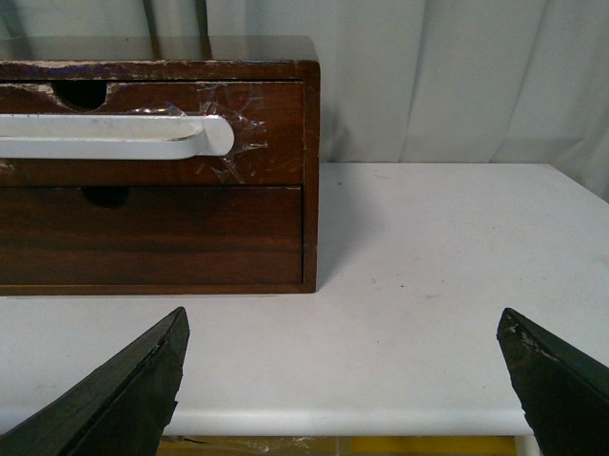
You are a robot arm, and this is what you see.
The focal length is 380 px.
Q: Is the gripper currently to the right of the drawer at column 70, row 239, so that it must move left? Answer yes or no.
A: yes
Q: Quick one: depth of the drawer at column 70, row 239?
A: About 33.5 cm.
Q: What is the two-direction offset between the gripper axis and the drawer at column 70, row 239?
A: Left: 21.7 cm, down: 10.4 cm.
